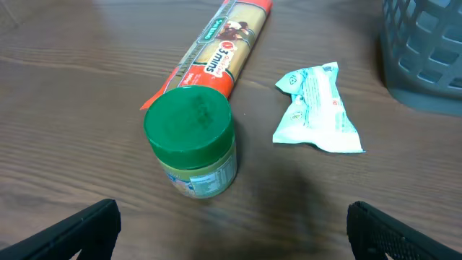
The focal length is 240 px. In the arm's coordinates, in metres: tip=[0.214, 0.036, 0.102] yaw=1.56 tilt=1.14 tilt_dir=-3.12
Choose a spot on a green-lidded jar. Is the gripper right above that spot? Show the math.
Green-lidded jar: at (188, 119)
Going straight down, the gripper lands: below the picture
Offset right in the picture ≈ -0.033 m
Offset up in the picture ≈ 0.080 m
Picture right, in the arm's axes = (cos(yaw), sin(yaw)) = (cos(1.56), sin(1.56)) = (0.011, 1.000)
Picture up, in the arm's axes = (-sin(yaw), cos(yaw)) = (-1.000, 0.011)
Move = offset right * picture right + offset up * picture up = -0.033 * (0.011, 1.000) + 0.080 * (-1.000, 0.011) = (-0.080, -0.032) m
New position = tip + move = (0.214, 0.036) + (-0.080, -0.032) = (0.134, 0.004) m
Distance to move = sqrt((-0.080)^2 + (-0.032)^2) = 0.086 m
Lined up (within 0.02 m)? 0.086 >= 0.02, so no
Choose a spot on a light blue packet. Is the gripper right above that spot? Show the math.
Light blue packet: at (315, 123)
Going straight down, the gripper lands: below the picture
Offset right in the picture ≈ 0.075 m
Offset up in the picture ≈ 0.112 m
Picture right, in the arm's axes = (cos(yaw), sin(yaw)) = (cos(1.56), sin(1.56)) = (0.011, 1.000)
Picture up, in the arm's axes = (-sin(yaw), cos(yaw)) = (-1.000, 0.011)
Move = offset right * picture right + offset up * picture up = 0.075 * (0.011, 1.000) + 0.112 * (-1.000, 0.011) = (-0.111, 0.076) m
New position = tip + move = (0.214, 0.036) + (-0.111, 0.076) = (0.103, 0.112) m
Distance to move = sqrt((-0.111)^2 + 0.076^2) = 0.135 m
Lined up (within 0.02 m)? 0.135 >= 0.02, so no
